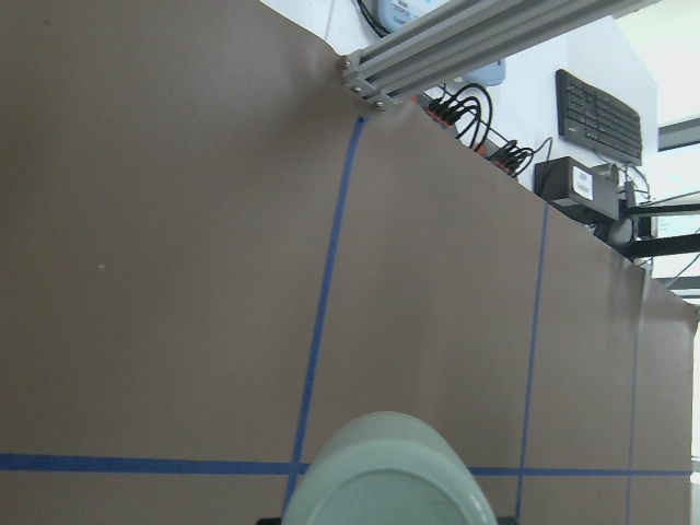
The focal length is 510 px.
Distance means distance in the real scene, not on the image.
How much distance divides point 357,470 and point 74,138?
0.326 m

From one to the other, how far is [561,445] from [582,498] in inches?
4.92

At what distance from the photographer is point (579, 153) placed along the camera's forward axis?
104.3 cm

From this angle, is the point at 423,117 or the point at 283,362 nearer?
the point at 283,362

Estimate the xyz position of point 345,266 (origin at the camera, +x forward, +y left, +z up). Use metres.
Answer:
(0.535, 0.005, -0.002)

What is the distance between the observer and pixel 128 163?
380 millimetres

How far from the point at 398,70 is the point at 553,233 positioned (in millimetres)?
517

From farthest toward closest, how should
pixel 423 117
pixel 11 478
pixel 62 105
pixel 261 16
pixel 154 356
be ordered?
1. pixel 423 117
2. pixel 261 16
3. pixel 154 356
4. pixel 62 105
5. pixel 11 478

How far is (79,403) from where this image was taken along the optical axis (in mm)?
349

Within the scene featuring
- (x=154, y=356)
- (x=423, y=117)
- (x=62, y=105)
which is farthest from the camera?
(x=423, y=117)

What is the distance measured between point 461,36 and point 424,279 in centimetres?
29.5

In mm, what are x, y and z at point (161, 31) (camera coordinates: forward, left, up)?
(403, 150, 186)

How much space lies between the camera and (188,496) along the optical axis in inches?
15.82

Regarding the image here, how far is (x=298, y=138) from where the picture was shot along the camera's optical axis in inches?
19.53

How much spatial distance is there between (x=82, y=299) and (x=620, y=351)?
102.9 centimetres

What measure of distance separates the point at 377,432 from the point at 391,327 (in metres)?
0.435

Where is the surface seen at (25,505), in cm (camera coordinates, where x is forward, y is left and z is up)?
(32.3, 20.8, -15.5)

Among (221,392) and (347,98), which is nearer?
(221,392)

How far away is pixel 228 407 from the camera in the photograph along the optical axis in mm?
430

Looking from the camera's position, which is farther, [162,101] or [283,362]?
[283,362]

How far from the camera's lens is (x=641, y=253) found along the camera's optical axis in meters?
1.022

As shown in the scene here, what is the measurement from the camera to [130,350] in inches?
14.76

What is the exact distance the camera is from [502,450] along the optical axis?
74.9 centimetres
